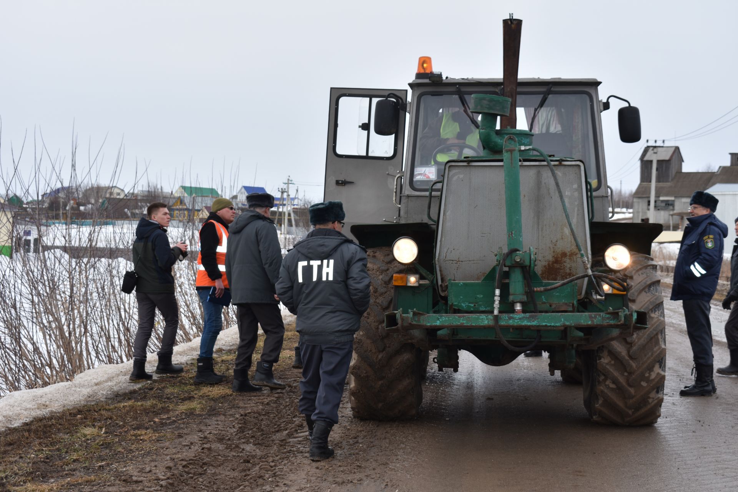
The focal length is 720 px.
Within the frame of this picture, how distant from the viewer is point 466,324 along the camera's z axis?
15.4 feet

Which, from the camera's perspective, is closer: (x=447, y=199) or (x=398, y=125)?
(x=447, y=199)

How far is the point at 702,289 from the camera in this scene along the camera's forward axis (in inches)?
281

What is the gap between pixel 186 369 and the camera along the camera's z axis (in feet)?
26.8

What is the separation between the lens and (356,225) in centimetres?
566

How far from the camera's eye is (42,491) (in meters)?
4.07

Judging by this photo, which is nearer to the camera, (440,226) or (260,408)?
(440,226)

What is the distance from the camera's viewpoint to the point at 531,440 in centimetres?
529

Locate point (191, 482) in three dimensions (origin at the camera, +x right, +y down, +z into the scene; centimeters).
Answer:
(-107, 142, 430)

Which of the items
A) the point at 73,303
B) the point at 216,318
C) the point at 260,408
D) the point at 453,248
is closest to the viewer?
the point at 453,248

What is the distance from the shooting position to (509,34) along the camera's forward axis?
5566 millimetres

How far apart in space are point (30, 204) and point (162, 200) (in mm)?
2978

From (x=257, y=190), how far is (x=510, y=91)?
531 inches

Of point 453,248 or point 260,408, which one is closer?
point 453,248

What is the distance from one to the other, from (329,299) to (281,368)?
3.81m

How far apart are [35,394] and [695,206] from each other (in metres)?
6.70

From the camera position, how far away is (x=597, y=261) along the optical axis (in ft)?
18.2

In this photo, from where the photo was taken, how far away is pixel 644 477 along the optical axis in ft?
14.3

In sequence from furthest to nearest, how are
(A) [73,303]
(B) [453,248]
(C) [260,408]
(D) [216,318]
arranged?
(A) [73,303] > (D) [216,318] > (C) [260,408] > (B) [453,248]

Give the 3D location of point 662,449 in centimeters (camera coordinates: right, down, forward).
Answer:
(202, 140, 495)

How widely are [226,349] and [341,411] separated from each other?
412 cm

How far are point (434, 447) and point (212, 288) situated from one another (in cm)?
324

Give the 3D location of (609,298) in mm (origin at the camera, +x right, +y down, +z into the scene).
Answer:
(1682, 364, 5020)
